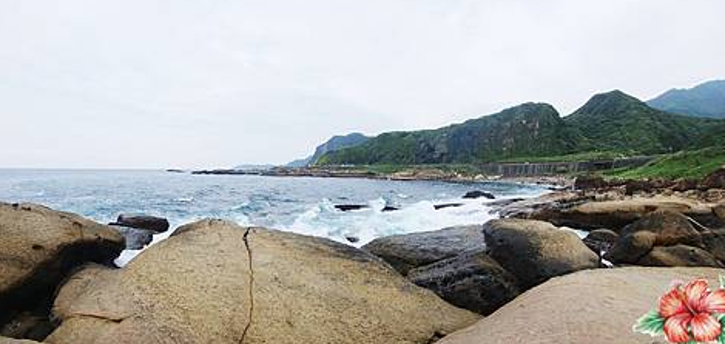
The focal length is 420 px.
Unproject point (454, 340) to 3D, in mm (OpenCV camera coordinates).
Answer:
(1079, 2007, 4967)

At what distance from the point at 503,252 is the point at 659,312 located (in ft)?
20.7

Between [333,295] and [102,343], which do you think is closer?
[102,343]

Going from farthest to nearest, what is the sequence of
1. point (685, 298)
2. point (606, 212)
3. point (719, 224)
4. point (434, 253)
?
point (606, 212) → point (719, 224) → point (434, 253) → point (685, 298)

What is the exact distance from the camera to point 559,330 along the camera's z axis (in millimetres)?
4226

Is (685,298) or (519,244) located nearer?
(685,298)

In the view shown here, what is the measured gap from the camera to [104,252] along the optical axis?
27.0ft

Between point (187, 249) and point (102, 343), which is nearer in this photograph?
point (102, 343)

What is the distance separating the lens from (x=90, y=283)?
6.31 m

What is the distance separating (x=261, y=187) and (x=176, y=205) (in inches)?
1432

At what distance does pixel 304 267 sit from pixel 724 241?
11.0m

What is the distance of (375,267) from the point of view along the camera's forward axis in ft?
22.4

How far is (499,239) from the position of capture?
9.01 metres

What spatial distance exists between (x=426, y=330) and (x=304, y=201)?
40726 mm

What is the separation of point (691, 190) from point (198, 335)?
32.7 m

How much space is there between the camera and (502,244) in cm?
887

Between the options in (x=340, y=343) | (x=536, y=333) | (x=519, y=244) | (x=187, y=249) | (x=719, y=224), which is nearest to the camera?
(x=536, y=333)

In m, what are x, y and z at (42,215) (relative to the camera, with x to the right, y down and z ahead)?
(-6.08, 0.82, 7.48)

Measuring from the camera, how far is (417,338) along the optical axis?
5.48 metres

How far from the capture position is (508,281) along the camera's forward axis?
7.48 metres

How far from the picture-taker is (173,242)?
21.3 ft

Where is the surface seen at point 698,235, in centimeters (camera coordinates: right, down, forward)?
(846, 163, 1107)

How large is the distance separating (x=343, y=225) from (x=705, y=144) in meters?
75.7
